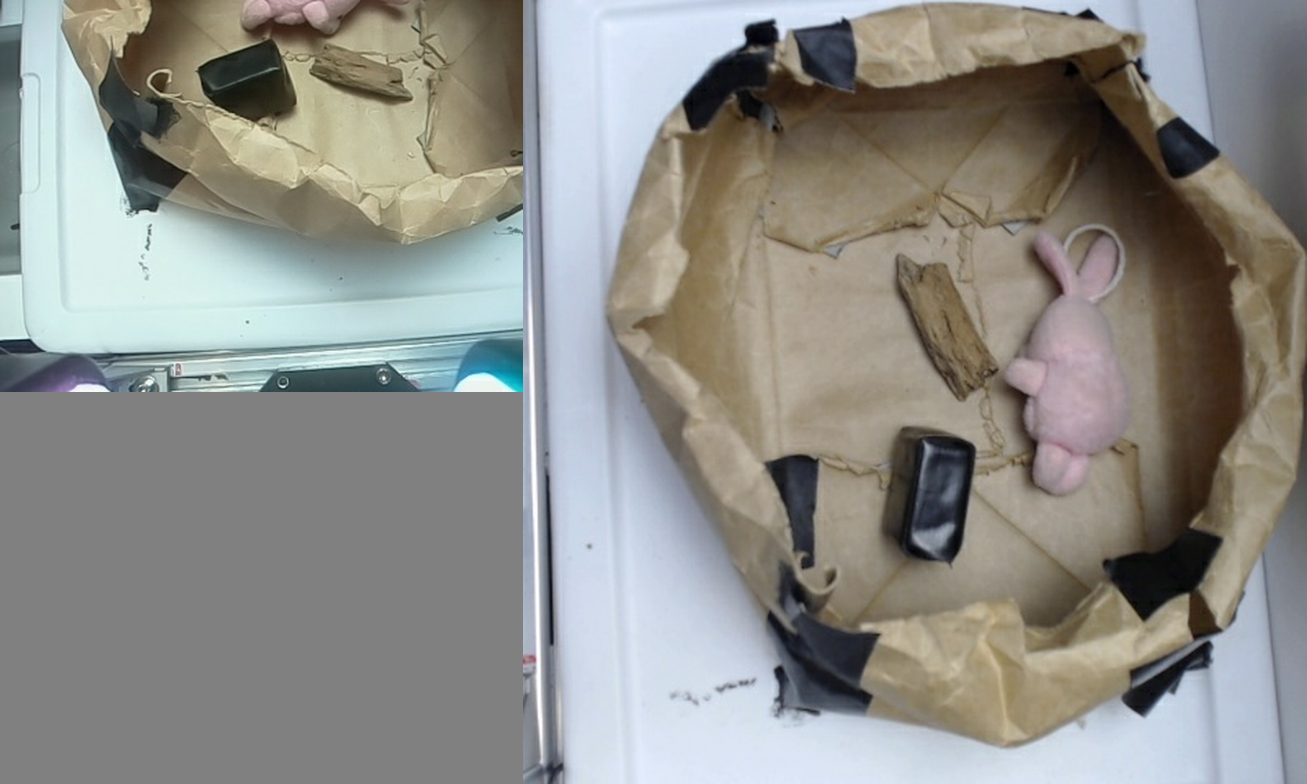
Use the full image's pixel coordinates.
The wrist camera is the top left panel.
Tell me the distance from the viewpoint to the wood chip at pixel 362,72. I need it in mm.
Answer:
300mm from the camera.
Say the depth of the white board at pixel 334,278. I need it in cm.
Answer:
Estimated at 29.2cm.
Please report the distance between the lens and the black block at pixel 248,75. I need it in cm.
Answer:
It's 25.5cm away.
